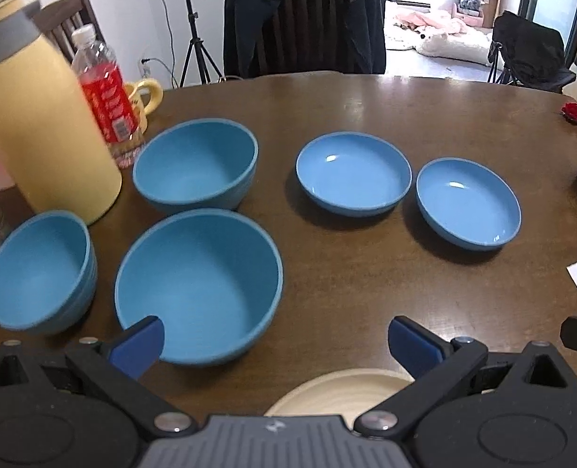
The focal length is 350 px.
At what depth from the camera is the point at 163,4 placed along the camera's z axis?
1.344 metres

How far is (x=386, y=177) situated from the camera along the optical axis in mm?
443

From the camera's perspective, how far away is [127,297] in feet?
0.951

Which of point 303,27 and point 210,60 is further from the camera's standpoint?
point 210,60

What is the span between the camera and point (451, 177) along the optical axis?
434 millimetres

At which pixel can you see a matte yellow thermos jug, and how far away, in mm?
(39, 131), 307 mm

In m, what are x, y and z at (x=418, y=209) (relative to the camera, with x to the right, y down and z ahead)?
(0.162, -0.031, 0.421)

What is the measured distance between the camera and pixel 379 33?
1.125m

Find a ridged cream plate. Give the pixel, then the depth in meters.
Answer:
(340,392), 0.274 meters

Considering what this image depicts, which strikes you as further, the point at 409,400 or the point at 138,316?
the point at 138,316

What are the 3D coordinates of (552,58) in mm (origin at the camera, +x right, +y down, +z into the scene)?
(1572, -1038, 1458)

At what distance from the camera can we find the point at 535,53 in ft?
4.883

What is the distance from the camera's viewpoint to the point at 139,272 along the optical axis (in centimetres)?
31.3

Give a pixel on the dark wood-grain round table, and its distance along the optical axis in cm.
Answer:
(349,277), 36.6 cm

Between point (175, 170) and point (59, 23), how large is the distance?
76.0 cm

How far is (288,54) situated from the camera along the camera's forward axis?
115.4 centimetres

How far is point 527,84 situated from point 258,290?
6.542 feet

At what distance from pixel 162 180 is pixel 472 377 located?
0.416 metres

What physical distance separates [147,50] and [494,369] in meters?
1.729

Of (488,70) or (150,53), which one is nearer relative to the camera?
(150,53)
